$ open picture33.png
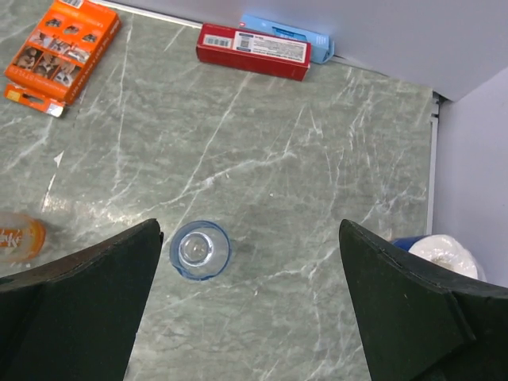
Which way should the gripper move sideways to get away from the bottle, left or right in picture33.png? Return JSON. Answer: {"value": "right"}
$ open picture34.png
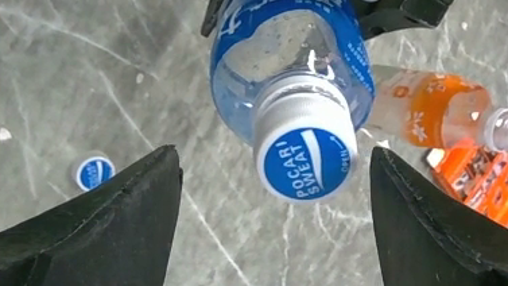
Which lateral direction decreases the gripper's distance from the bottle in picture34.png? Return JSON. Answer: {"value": "right"}
